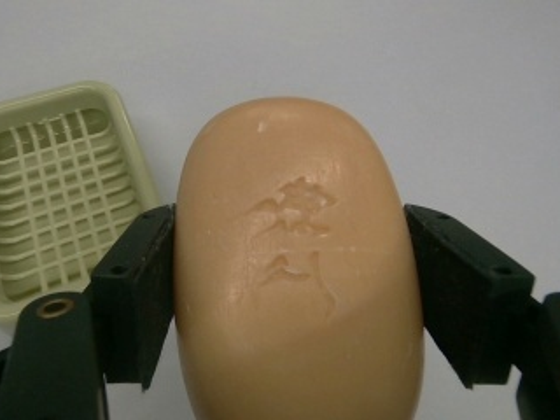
Operator: Which one is closer up, the spot at pixel column 429, row 398 or the spot at pixel column 254, row 228? Reply in plain English.
Robot: The spot at pixel column 254, row 228 is closer.
Operator: What depth would a depth sensor at the camera report for the spot at pixel column 455, row 27? Reply in plain English.
Robot: Maybe 0.306 m.
Operator: From this vantage point, how far off is the spot at pixel column 270, row 182? Reply in plain English.
Robot: It's about 0.083 m away.
Operator: Could you tell me how far apart the spot at pixel column 433, row 174 and the spot at pixel column 429, row 398 really are? Reply in plain English.
Robot: Looks like 0.122 m.
Operator: What depth does the camera see the spot at pixel column 74, row 214 at? Reply in plain English.
Robot: Maybe 0.175 m.
Operator: How far from the camera would you say the spot at pixel column 140, row 184 is? Reply in plain English.
Robot: Approximately 0.170 m.
